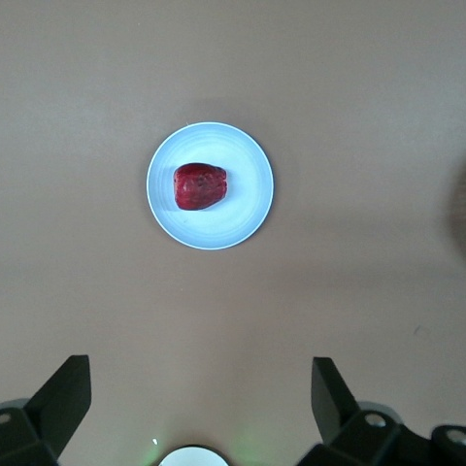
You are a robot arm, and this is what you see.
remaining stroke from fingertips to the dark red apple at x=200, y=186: 0.394 m
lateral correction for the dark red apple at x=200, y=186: left
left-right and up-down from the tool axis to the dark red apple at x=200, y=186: left: 0.025 m, then up: 0.101 m
